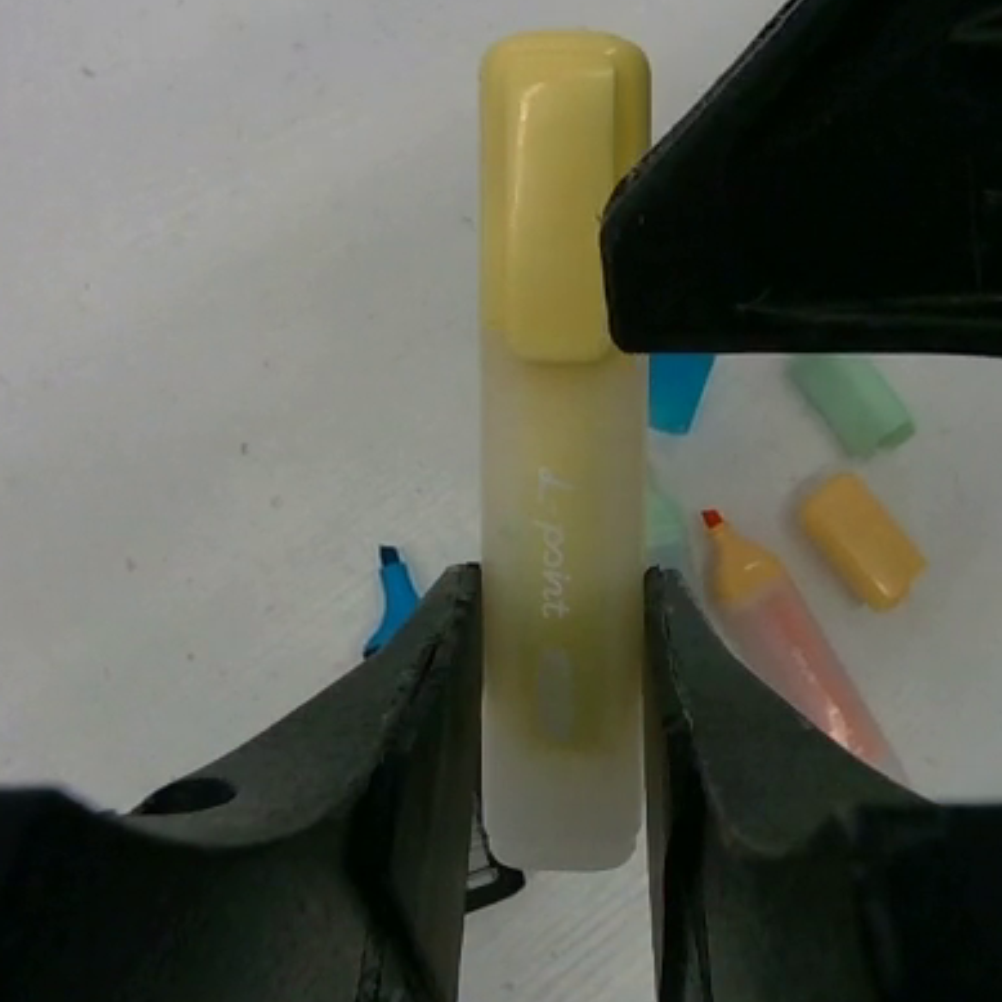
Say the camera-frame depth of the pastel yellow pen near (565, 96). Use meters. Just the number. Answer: 0.128
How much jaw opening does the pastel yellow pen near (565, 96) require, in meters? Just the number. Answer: 0.022
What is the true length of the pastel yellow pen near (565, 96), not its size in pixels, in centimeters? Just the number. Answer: 11.5
